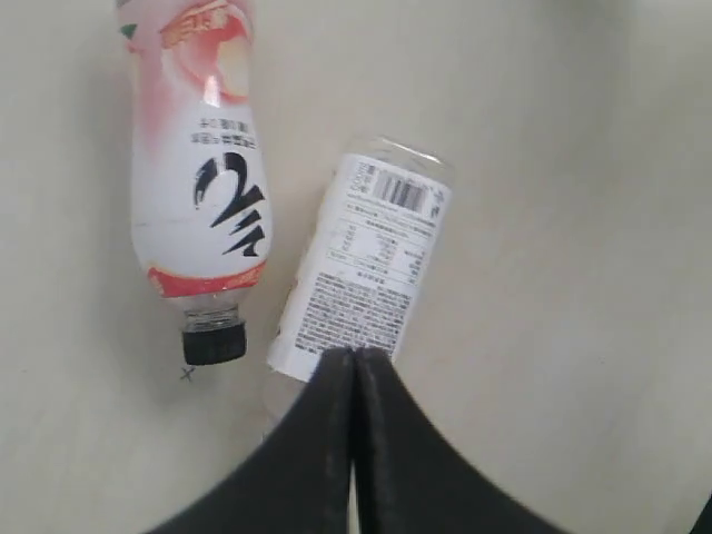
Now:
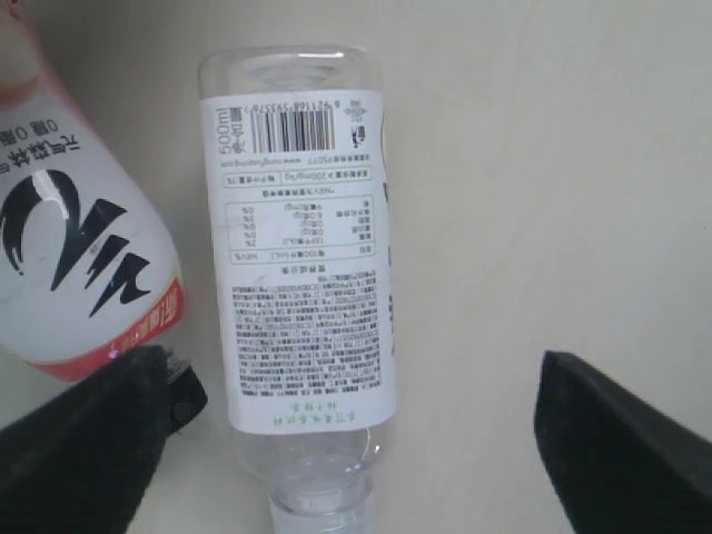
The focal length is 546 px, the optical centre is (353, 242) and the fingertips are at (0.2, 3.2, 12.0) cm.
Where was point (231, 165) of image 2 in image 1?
[354, 197]
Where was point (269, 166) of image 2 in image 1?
[377, 207]
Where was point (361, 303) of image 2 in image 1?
[396, 313]
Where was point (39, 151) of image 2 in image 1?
[237, 140]
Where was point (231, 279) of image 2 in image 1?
[321, 267]
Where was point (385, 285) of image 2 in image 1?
[411, 310]
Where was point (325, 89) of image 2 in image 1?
[427, 178]
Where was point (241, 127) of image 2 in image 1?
[371, 178]
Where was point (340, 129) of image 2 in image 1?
[427, 204]
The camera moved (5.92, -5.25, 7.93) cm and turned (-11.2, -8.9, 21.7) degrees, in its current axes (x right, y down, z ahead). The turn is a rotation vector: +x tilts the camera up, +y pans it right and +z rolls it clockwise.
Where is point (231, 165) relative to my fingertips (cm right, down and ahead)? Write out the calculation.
In image 1: (354, 197)
Lens distortion: small
Without the rotation = (354, 197) rotated by (11.2, 8.9, -21.7) degrees = (401, 74)
Shift in x = 401 - 231 = 170 px
Pixels from centre = 401 - 353 = 48 px
Depth = (focal length × move right - pixels from centre × move ahead) / shift = (546 × 5.92 - 48 × 7.93) / 170 = (3232.32 - 380.64) / 170 = 2851.68 / 170 = 16.8 cm
Right of the camera = (x - centre x) × depth / focal length = (231 - 353) × 16.8 / 546 = -3.8 cm
Down from the camera = (y - centre y) × depth / focal length = (165 - 242) × 16.8 / 546 = -2.4 cm
From the fingertips = (right, down, depth) - fingertips = (-3.8, -2.4, 16.8) - (0.2, 3.2, 12.0) = (-4.0, -5.6, 4.8) cm
Between the fingers? no
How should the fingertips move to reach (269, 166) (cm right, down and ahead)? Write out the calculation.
In image 1: (377, 207)
Lens distortion: small
Without the rotation = (377, 207) rotated by (11.2, 8.9, -21.7) degrees = (427, 75)
Shift in x = 427 - 269 = 158 px
Pixels from centre = 427 - 353 = 74 px
Depth = (focal length × move right - pixels from centre × move ahead) / shift = (546 × 5.92 - 74 × 7.93) / 158 = (3232.32 - 586.82) / 158 = 2645.5 / 158 = 16.7 cm
Right of the camera = (x - centre x) × depth / focal length = (269 - 353) × 16.7 / 546 = -2.6 cm
Down from the camera = (y - centre y) × depth / focal length = (166 - 242) × 16.7 / 546 = -2.3 cm
From the fingertips = (right, down, depth) - fingertips = (-2.6, -2.3, 16.7) - (0.2, 3.2, 12.0) = (-2.8, -5.5, 4.7) cm
Between the fingers? no
